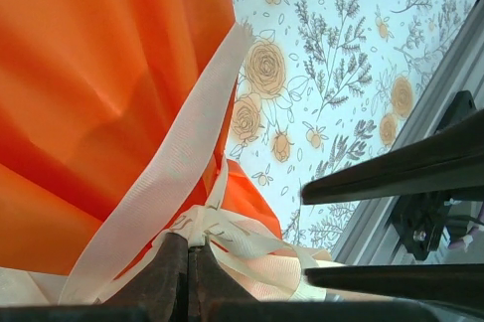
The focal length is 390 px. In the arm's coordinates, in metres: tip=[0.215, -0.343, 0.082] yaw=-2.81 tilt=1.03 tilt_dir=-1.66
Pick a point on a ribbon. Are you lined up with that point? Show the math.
Ribbon: pixel (179, 168)
Where the gripper would land if lowered straight down: (188, 238)
Error right in the image ≈ -0.007 m
Error up in the image ≈ 0.027 m
Image right, in the arm's axes = (cos(yaw), sin(yaw)) = (cos(-2.81), sin(-2.81)) = (-0.946, -0.326)
Image up, in the arm's axes = (-sin(yaw), cos(yaw)) = (0.326, -0.946)
Move = error right × image right + error up × image up = -0.007 × (-0.946, -0.326) + 0.027 × (0.326, -0.946) = (0.015, -0.023) m
Goal = tip + move = (0.215, -0.343) + (0.015, -0.023) = (0.230, -0.366) m
Distance to move = √(0.015² + (-0.023)²) = 0.027 m
Lined up (within 0.02 m)? 0.027 ≥ 0.02, so no
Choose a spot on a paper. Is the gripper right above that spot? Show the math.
Paper: pixel (19, 80)
Where the gripper would land if lowered straight down: (188, 238)
Error right in the image ≈ -0.057 m
Error up in the image ≈ 0.058 m
Image right, in the arm's axes = (cos(yaw), sin(yaw)) = (cos(-2.81), sin(-2.81)) = (-0.946, -0.326)
Image up, in the arm's axes = (-sin(yaw), cos(yaw)) = (0.326, -0.946)
Move = error right × image right + error up × image up = -0.057 × (-0.946, -0.326) + 0.058 × (0.326, -0.946) = (0.073, -0.036) m
Goal = tip + move = (0.215, -0.343) + (0.073, -0.036) = (0.288, -0.379) m
Distance to move = √(0.073² + (-0.036)²) = 0.081 m
Lined up (within 0.02 m)? 0.081 ≥ 0.02, so no
